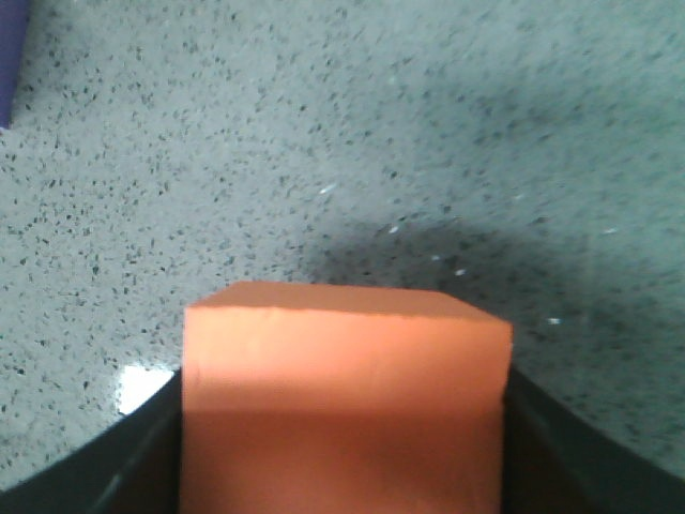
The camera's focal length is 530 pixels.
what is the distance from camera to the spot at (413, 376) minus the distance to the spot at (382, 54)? -10.6cm
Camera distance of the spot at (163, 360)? 19.5cm
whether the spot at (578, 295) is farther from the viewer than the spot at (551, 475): yes
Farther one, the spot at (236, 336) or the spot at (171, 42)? the spot at (171, 42)
